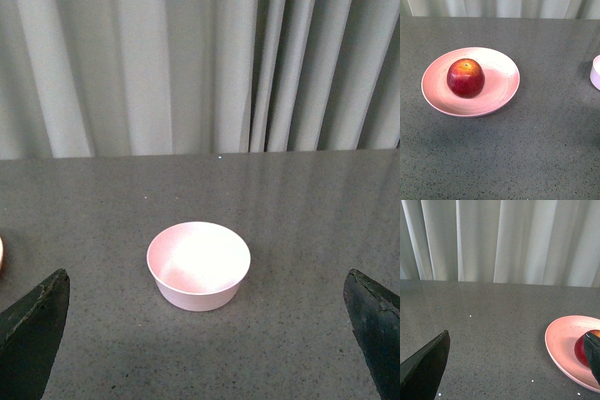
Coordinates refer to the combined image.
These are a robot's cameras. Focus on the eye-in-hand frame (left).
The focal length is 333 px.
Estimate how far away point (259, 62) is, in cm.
60.7
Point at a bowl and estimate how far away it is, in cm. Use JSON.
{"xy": [197, 265], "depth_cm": 43.0}
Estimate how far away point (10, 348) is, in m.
0.070
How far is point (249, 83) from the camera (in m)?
0.615
